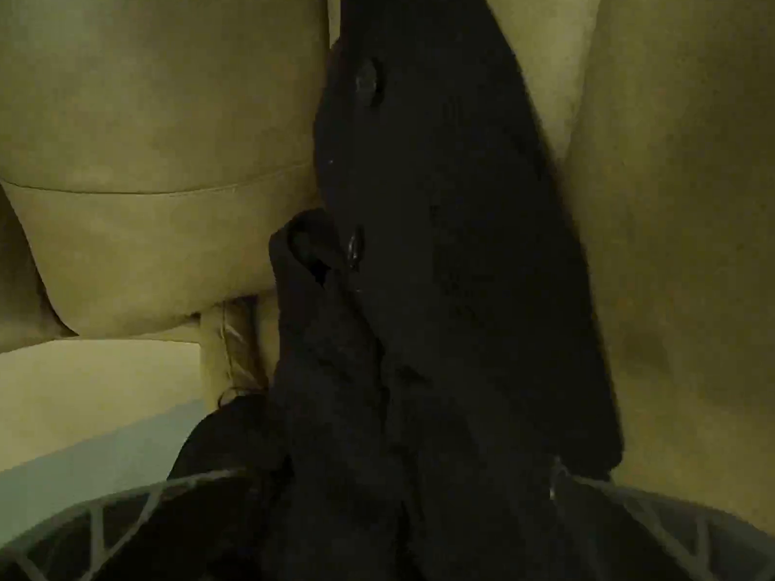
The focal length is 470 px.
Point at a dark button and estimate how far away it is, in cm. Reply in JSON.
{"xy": [368, 83], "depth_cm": 22.0}
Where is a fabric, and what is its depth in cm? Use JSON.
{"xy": [135, 29], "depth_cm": 30.7}
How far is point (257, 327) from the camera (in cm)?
53.2
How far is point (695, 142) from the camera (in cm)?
11.7
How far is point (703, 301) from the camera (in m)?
0.130
